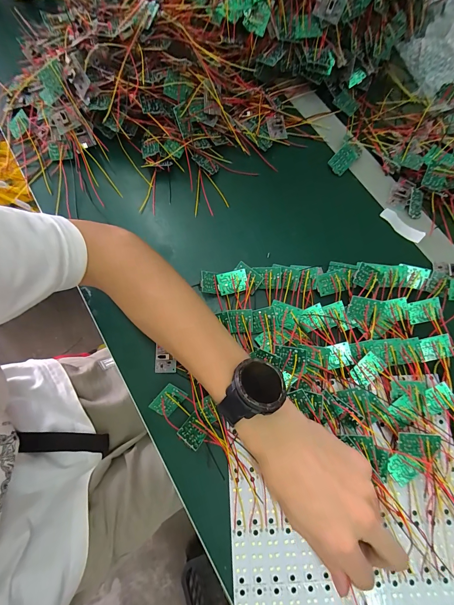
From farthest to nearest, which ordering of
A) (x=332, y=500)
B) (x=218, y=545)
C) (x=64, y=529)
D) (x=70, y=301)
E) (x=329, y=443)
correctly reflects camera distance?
(x=70, y=301) → (x=64, y=529) → (x=218, y=545) → (x=329, y=443) → (x=332, y=500)

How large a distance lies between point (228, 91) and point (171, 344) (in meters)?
0.376

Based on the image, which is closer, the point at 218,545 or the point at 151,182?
the point at 218,545

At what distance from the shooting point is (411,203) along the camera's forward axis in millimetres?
368

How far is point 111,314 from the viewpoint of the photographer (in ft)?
1.097

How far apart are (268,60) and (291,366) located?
1.378 feet

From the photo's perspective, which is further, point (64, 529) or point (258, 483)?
point (64, 529)

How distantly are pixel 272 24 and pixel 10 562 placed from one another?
738mm

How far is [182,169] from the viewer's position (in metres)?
0.381

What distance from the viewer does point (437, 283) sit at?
13.07 inches

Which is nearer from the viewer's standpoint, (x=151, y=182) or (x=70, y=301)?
(x=151, y=182)

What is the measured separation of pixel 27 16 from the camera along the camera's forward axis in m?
0.443

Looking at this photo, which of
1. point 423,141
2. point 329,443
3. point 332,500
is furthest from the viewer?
point 423,141

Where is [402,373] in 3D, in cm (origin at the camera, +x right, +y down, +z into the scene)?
(19.8, 8.0, 31.5)

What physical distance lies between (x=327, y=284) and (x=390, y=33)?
381mm

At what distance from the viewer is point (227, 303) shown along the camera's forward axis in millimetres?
343

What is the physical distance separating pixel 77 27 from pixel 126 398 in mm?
475

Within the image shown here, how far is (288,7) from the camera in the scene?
1.254ft

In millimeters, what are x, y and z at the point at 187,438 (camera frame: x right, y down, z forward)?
(-40, 137, 281)

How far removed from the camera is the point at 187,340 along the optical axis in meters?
0.255

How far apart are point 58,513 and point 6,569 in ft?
0.205

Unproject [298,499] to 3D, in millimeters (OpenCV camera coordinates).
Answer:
(57, 156, 221)

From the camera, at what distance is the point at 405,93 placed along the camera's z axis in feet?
1.496
